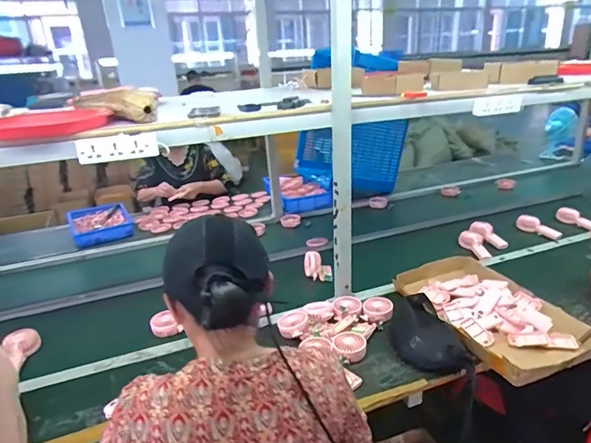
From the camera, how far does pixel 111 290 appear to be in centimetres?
155.4

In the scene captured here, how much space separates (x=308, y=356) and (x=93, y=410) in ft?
2.09

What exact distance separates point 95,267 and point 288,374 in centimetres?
152.1

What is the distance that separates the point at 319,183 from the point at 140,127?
1.10m

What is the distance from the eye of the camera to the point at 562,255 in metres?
1.46

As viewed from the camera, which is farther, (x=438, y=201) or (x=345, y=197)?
(x=438, y=201)

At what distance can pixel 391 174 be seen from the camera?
1985 mm

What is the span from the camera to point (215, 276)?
626mm

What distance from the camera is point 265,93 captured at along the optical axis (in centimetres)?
157.0

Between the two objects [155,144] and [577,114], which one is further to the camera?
[577,114]

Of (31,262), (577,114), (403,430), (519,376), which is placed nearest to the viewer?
(519,376)

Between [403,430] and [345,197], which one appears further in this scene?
[403,430]

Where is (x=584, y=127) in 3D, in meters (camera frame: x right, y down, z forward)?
(1.431, -0.468, 2.103)

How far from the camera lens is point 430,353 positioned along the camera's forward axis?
103.9 centimetres

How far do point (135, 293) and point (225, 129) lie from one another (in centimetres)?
75.2

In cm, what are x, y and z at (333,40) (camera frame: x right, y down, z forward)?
(9.0, -42.1, 101.3)

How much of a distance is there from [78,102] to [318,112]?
0.70 metres

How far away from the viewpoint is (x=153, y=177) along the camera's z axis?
2.32m

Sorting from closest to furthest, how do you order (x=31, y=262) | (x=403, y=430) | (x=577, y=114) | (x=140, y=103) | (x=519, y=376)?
(x=519, y=376) < (x=140, y=103) < (x=403, y=430) < (x=31, y=262) < (x=577, y=114)

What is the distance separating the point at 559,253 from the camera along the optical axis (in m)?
1.48

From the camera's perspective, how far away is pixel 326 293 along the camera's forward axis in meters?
1.43

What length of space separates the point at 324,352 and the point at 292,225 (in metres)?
1.16

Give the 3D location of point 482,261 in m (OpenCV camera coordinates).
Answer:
(0.640, 0.135, 1.465)
